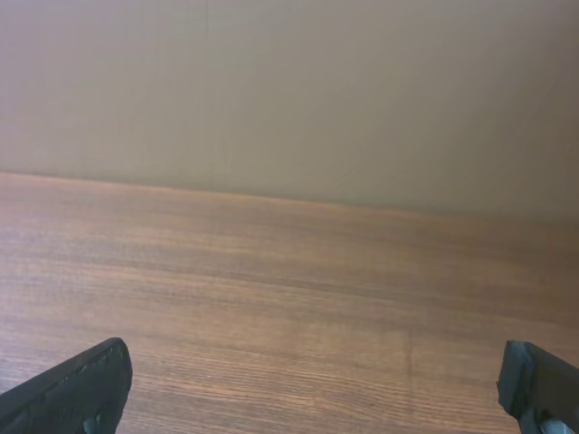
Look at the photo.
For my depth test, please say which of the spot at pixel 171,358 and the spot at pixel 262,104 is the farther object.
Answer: the spot at pixel 262,104
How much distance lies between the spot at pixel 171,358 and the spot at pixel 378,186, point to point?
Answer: 0.409 m
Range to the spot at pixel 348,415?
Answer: 0.285 m
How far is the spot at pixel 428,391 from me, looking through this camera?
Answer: 0.304 m
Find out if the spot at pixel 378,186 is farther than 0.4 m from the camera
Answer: yes
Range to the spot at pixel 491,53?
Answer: 0.513 m
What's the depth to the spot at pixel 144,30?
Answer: 0.579 m
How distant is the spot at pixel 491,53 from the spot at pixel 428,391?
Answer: 0.453 m
